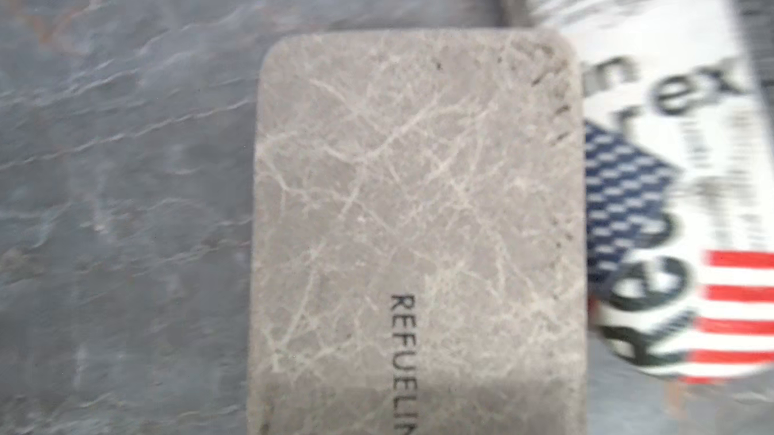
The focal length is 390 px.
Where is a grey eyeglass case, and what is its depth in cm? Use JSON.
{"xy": [418, 216], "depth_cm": 7.5}
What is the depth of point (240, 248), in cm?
12.3
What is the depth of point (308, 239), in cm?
7.6
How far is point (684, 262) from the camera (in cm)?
9.5
